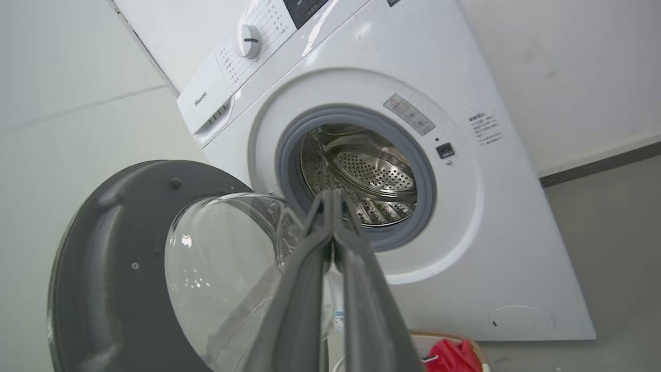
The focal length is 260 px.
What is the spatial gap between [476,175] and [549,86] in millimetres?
642

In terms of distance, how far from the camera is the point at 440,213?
468 millimetres

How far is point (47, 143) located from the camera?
939 millimetres

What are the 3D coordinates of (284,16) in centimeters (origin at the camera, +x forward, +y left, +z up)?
(40.0, 6.9, 26.6)

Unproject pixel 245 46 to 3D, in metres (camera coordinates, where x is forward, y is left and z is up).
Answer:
(0.438, 0.144, 0.239)

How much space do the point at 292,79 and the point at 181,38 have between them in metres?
1.179

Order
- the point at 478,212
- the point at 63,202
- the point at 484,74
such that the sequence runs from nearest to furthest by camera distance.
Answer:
the point at 484,74
the point at 478,212
the point at 63,202

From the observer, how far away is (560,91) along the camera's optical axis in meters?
0.752

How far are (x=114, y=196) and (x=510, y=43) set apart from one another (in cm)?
101.9

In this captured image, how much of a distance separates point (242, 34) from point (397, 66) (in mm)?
270

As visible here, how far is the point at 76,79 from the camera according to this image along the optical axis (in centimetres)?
108.6

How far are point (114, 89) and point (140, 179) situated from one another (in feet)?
4.099

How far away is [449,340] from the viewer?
488mm

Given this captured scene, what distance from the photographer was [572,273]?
0.405 m

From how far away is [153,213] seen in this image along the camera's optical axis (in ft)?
1.064

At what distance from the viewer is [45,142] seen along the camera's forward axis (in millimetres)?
934

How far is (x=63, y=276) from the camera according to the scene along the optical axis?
0.227 meters

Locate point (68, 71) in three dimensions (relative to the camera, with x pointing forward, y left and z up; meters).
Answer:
(1.071, 1.146, 0.499)

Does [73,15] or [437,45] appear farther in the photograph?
[73,15]

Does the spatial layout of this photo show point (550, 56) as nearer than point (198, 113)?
No

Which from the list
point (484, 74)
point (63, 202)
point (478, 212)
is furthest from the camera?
point (63, 202)

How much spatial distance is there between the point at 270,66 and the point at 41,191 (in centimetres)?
105.5
